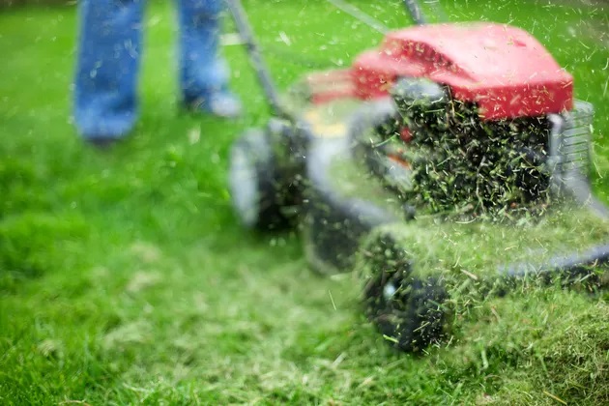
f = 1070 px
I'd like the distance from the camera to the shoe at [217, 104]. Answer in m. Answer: 2.694 m, roughly.
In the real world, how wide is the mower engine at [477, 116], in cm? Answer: About 30.0 cm across.
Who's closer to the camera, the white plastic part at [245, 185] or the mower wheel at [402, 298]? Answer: The mower wheel is closest.
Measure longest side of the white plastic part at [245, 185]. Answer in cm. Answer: My estimate is 16.7 cm.
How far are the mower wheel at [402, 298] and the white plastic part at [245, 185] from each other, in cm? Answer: My estimate is 60.6 cm.
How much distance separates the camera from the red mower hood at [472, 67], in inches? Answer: I'd estimate 62.1 in.
